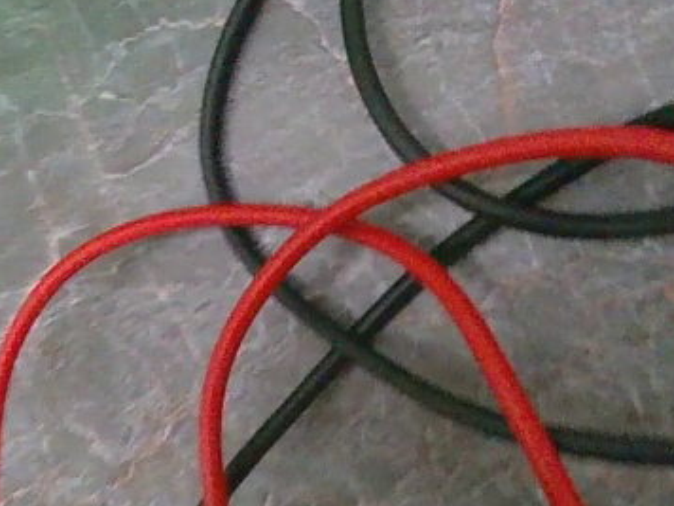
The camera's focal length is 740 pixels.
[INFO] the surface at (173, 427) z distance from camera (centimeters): 12.2
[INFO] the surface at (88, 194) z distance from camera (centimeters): 12.6
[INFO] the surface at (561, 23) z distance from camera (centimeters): 9.7
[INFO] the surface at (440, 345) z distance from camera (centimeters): 10.5
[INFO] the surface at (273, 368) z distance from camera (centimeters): 11.5
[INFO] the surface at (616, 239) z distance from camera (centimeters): 9.6
